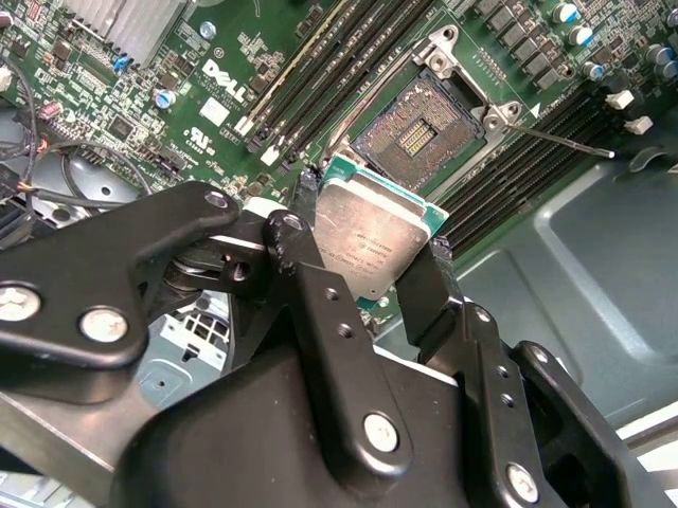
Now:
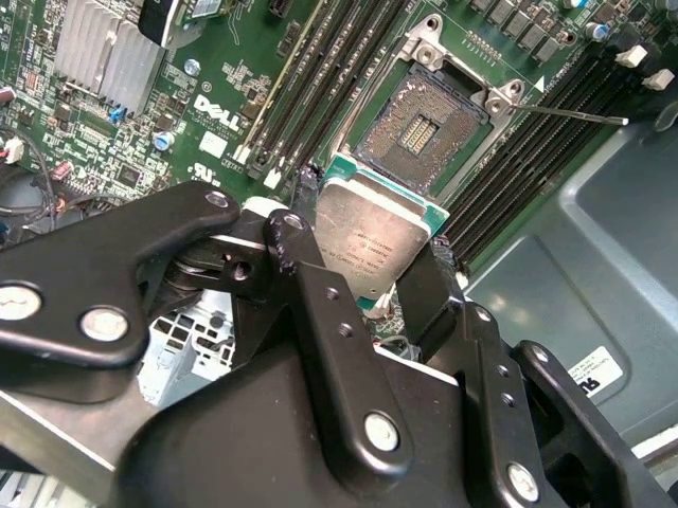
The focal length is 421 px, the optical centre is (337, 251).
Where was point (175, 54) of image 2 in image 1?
[192, 13]
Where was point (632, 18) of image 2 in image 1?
[625, 65]
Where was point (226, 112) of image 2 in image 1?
[233, 82]
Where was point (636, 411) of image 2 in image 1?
hidden
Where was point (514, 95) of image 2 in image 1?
[510, 116]
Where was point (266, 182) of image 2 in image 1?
[263, 158]
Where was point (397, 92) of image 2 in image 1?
[404, 93]
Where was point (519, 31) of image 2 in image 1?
[526, 56]
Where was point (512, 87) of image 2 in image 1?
[510, 108]
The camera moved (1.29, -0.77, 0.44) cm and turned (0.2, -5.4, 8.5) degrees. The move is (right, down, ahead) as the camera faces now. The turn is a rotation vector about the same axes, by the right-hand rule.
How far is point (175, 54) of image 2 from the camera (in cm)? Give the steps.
Match in image 1: (192, 13)
Lens distortion: small
With the camera's turn undone = (192, 13) rotated by (-0.2, 5.4, -8.5) degrees = (203, 43)
Shift in x = 203 - 175 = 28 px
Pixels from centre = 203 - 337 = -134 px
Depth = (focal length * move right - pixels from centre * move ahead) / shift = (421 * 1.29 - (-134) * 0.44) / 28 = (543.09 - (-58.96)) / 28 = 602.05 / 28 = 21.5 cm
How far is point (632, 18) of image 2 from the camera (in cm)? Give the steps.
Match in image 1: (625, 65)
Lens distortion: small
With the camera's turn undone = (625, 65) rotated by (-0.2, 5.4, -8.5) degrees = (653, 7)
Shift in x = 653 - 632 = 21 px
Pixels from centre = 653 - 337 = 316 px
Depth = (focal length * move right - pixels from centre * move ahead) / shift = (421 * 1.29 - 316 * 0.44) / 21 = (543.09 - 139.04) / 21 = 404.05 / 21 = 19.2 cm
